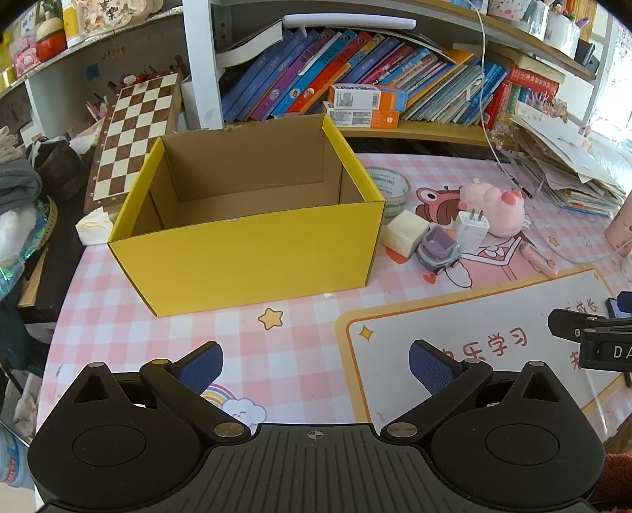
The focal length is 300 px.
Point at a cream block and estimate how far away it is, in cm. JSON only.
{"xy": [404, 233], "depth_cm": 34.5}
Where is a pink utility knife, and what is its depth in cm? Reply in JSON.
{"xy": [538, 259], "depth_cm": 35.2}
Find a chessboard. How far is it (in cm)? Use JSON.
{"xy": [134, 133], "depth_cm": 38.3}
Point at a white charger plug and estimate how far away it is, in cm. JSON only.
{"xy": [471, 231], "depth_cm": 34.0}
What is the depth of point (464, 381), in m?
0.079
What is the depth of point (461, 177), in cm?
50.1
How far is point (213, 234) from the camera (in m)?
0.223
